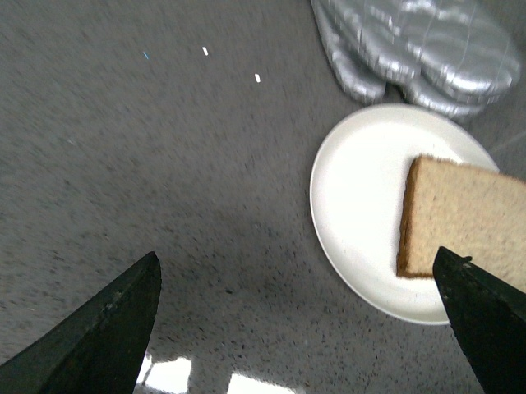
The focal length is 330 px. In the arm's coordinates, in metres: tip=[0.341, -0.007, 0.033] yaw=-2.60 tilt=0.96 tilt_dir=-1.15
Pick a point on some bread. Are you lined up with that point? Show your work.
Bread: pixel (464, 208)
Where the gripper would land if lowered vertically: (239, 312)
Offset right in the image ≈ 0.185 m
Offset up in the image ≈ 0.085 m
Image right, in the arm's axes = (cos(yaw), sin(yaw)) = (cos(-2.60), sin(-2.60)) = (-0.857, -0.516)
Image up, in the arm's axes = (-sin(yaw), cos(yaw)) = (0.516, -0.857)
Move = offset right · image right + offset up · image up = 0.185 · (-0.857, -0.516) + 0.085 · (0.516, -0.857) = (-0.115, -0.168) m
New position = tip + move = (0.341, -0.007) + (-0.115, -0.168) = (0.226, -0.175) m
Length of the move = √((-0.115)² + (-0.168)²) = 0.204 m
Lined up (within 0.02 m)? 0.204 ≥ 0.02, so no
